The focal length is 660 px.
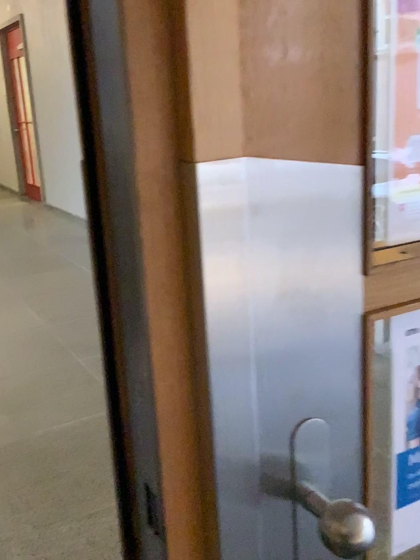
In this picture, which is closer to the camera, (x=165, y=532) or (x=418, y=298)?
(x=165, y=532)

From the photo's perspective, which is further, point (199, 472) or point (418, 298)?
point (418, 298)

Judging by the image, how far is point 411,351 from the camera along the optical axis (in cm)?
71

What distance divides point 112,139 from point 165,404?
0.22m

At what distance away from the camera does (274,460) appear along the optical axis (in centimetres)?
63

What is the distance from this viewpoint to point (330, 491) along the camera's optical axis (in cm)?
65

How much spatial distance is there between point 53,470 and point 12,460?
0.20 meters

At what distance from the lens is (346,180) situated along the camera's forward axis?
592 mm

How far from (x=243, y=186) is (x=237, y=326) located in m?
0.12

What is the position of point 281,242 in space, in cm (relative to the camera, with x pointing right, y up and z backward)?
(6, 3, -58)

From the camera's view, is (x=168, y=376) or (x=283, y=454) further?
(x=283, y=454)

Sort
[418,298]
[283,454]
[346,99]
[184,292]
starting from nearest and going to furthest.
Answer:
[184,292], [346,99], [283,454], [418,298]

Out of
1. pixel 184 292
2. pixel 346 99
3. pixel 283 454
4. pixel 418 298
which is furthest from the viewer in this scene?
pixel 418 298

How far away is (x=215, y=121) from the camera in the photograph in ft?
1.71

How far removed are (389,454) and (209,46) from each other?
476mm

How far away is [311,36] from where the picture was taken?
552mm

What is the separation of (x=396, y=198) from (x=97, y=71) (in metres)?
0.33

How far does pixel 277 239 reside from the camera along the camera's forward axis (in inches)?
22.7

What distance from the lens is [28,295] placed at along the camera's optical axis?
478 cm

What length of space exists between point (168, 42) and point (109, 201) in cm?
13

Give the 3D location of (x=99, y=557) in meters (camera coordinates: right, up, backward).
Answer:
(-0.34, -0.86, -2.08)

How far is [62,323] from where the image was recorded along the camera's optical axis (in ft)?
13.9

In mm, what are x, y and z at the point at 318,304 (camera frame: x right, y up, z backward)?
(98, -22, -608)
